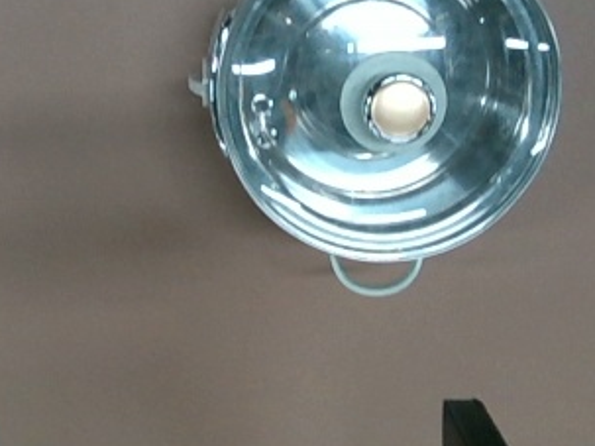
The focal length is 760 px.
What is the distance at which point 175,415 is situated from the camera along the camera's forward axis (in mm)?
744

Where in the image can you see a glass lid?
(387,107)

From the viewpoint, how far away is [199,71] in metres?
0.65

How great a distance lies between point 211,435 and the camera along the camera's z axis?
0.75m

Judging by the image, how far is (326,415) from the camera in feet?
2.46

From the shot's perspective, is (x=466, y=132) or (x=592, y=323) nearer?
(x=466, y=132)

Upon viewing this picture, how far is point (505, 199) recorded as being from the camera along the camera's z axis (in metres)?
0.56

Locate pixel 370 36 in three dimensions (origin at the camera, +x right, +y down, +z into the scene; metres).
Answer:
(0.059, -0.152, 0.609)

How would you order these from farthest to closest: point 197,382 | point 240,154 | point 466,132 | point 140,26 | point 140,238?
point 197,382
point 140,238
point 140,26
point 466,132
point 240,154

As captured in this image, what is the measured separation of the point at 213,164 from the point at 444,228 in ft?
0.71

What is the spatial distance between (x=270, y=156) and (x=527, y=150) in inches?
7.36

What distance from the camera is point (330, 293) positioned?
712 mm

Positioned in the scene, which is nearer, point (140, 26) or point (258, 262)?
point (140, 26)

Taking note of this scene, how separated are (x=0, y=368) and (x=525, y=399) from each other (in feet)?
1.63

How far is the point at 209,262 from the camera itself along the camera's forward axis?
69.9 centimetres

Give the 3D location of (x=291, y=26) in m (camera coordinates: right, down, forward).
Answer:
(-0.005, -0.151, 0.572)

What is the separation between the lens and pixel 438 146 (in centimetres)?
60.0

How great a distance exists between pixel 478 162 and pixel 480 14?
11.1cm
